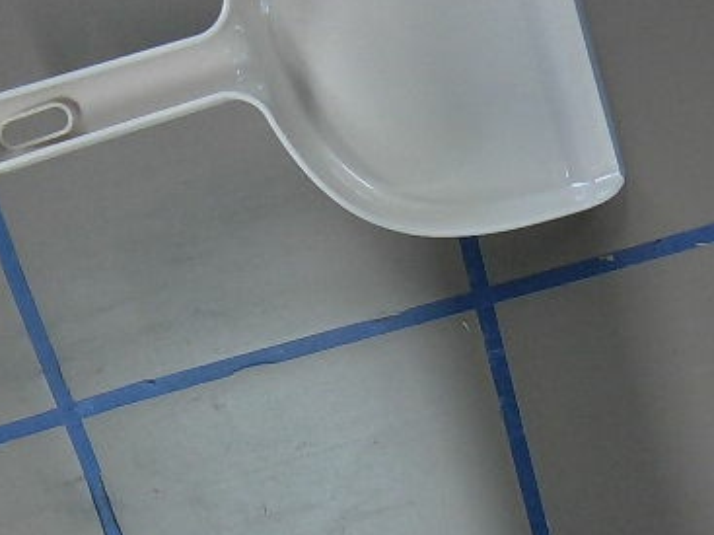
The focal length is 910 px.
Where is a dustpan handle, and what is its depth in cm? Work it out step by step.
Position in the image: (20, 127)
Edge pixels: (92, 66), (114, 137)
Apparent size = sqrt((114 - 92)**2 + (137 - 66)**2) = 74 px
True size ~ 3.1 cm
Distance from the camera = focal length * true size / apparent size = 910 * 3.1 / 74 = 38.1 cm
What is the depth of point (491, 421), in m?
0.515
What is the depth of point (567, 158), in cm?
47.7
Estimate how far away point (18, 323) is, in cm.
49.7
